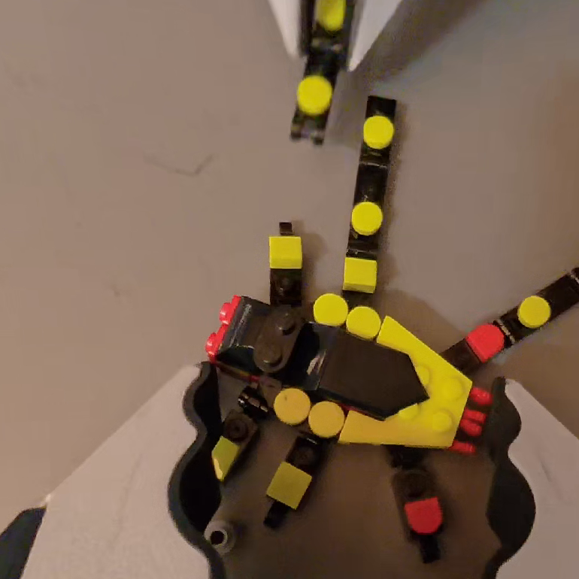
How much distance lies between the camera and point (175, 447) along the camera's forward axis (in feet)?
0.34

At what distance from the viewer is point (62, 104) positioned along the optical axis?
188 millimetres

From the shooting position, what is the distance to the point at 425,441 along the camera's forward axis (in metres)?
0.13

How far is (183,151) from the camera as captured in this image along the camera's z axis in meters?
0.18

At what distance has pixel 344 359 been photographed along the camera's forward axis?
0.13m

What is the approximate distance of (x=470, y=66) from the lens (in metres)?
0.19

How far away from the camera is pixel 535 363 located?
154 millimetres
